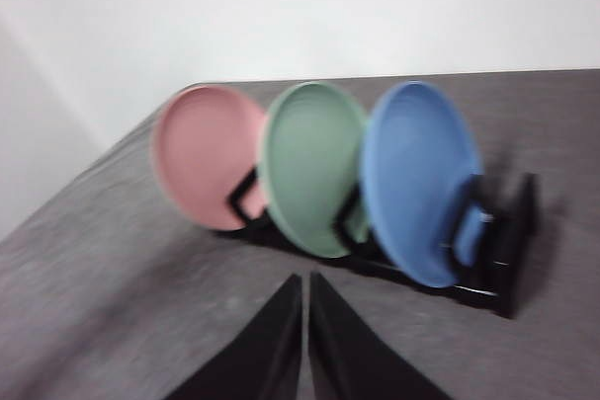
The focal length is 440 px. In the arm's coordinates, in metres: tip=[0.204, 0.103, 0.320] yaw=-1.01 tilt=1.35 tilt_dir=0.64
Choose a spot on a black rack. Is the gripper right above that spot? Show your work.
Black rack: pixel (487, 283)
Going straight down, the gripper lands: below the picture
Error right in the picture ~ 0.086 m
Error up in the picture ~ 0.210 m
Picture right, in the arm's axes = (cos(yaw), sin(yaw)) = (cos(-1.01), sin(-1.01)) = (0.532, -0.847)
Picture up, in the arm's axes = (-sin(yaw), cos(yaw)) = (0.847, 0.532)
Move = error right * picture right + error up * picture up = 0.086 * (0.532, -0.847) + 0.210 * (0.847, 0.532) = (0.224, 0.039) m
Goal = tip + move = (0.204, 0.103) + (0.224, 0.039) = (0.428, 0.142) m
Distance to move = sqrt(0.224**2 + 0.039**2) = 0.227 m
Lined up (within 0.02 m)? 0.227 >= 0.02, so no
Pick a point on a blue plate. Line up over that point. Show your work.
Blue plate: pixel (419, 153)
Going straight down, the gripper lands: below the picture
Error right in the picture ~ 0.062 m
Error up in the picture ~ 0.309 m
Picture right, in the arm's axes = (cos(yaw), sin(yaw)) = (cos(-1.01), sin(-1.01)) = (0.532, -0.847)
Picture up, in the arm's axes = (-sin(yaw), cos(yaw)) = (0.847, 0.532)
Move = error right * picture right + error up * picture up = 0.062 * (0.532, -0.847) + 0.309 * (0.847, 0.532) = (0.295, 0.112) m
Goal = tip + move = (0.204, 0.103) + (0.295, 0.112) = (0.499, 0.215) m
Distance to move = sqrt(0.295**2 + 0.112**2) = 0.316 m
Already lined up (within 0.02 m)? 0.316 >= 0.02, so no
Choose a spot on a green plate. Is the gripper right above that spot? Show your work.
Green plate: pixel (313, 128)
Going straight down, the gripper lands: below the picture
Error right in the picture ~ -0.041 m
Error up in the picture ~ 0.375 m
Picture right, in the arm's axes = (cos(yaw), sin(yaw)) = (cos(-1.01), sin(-1.01)) = (0.532, -0.847)
Picture up, in the arm's axes = (-sin(yaw), cos(yaw)) = (0.847, 0.532)
Move = error right * picture right + error up * picture up = -0.041 * (0.532, -0.847) + 0.375 * (0.847, 0.532) = (0.296, 0.234) m
Goal = tip + move = (0.204, 0.103) + (0.296, 0.234) = (0.500, 0.337) m
Distance to move = sqrt(0.296**2 + 0.234**2) = 0.377 m
Lined up (within 0.02 m)? 0.377 >= 0.02, so no
